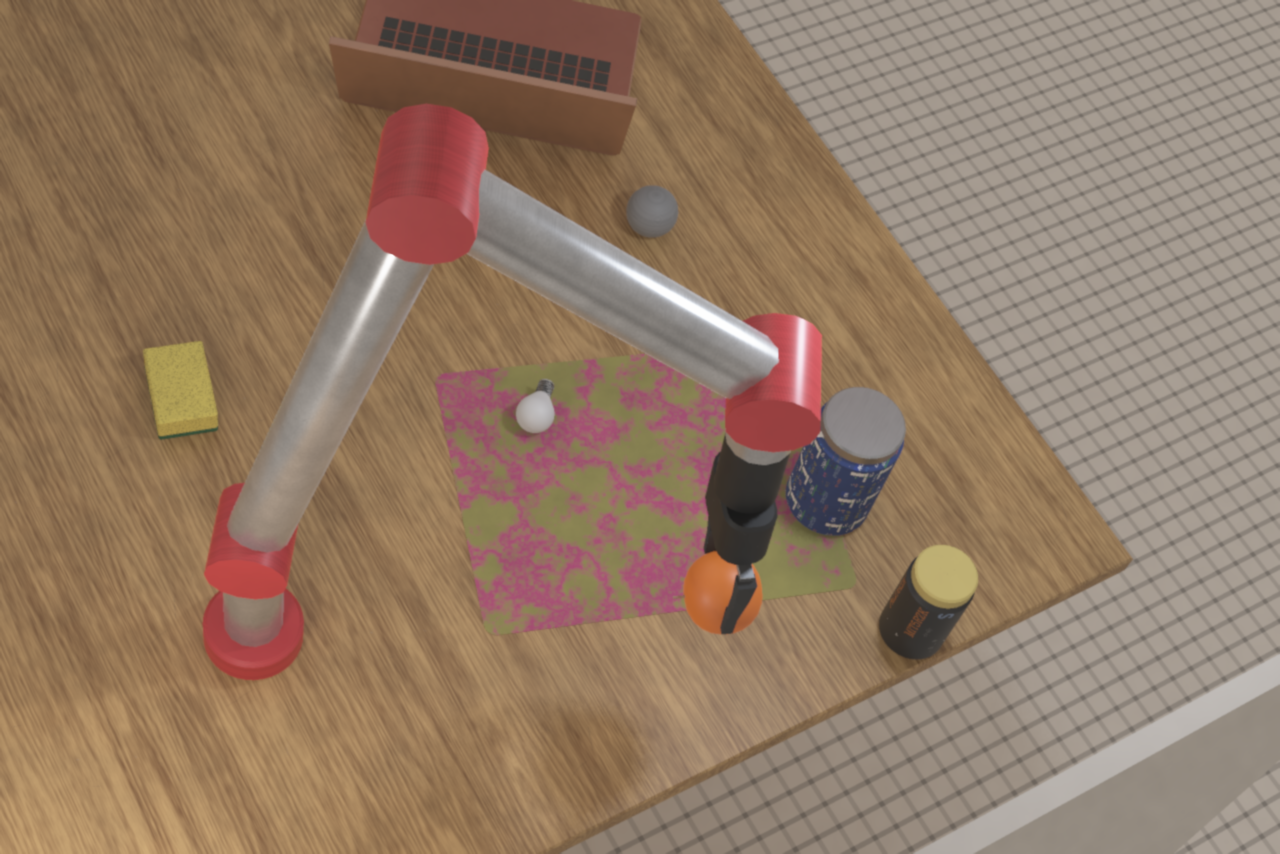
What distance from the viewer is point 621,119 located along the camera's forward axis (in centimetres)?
206.1

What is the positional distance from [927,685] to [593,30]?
3.737 feet

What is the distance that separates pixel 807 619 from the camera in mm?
1930

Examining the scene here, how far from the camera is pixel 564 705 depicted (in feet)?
6.03

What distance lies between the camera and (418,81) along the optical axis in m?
2.06

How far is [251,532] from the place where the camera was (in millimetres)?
1605

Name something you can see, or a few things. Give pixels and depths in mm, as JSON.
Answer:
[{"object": "ball", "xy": [652, 211], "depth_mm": 2106}, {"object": "bulb", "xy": [537, 408], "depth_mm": 1962}]

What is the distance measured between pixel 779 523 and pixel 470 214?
2.721 feet

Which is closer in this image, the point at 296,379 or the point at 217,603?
the point at 296,379

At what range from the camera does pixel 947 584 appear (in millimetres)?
1830

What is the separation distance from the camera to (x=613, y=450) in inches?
78.57

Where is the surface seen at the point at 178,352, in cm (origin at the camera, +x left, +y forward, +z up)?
(45.6, 193.6, 7.4)

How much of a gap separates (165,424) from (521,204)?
748mm

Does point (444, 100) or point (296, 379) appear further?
point (444, 100)

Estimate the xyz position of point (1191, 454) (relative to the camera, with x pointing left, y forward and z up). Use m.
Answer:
(-0.897, 3.188, -0.045)

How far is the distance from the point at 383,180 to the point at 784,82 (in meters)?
2.33

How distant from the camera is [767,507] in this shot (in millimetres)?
1532

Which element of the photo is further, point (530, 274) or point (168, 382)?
point (168, 382)
